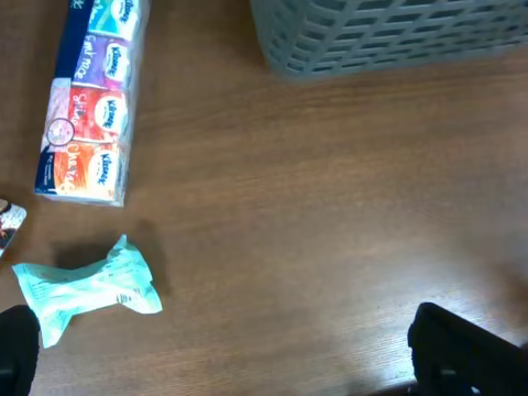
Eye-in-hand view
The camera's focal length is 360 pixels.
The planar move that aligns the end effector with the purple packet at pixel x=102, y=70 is 13 cm to the left and 3 cm up.
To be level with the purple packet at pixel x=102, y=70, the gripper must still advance 29 cm.
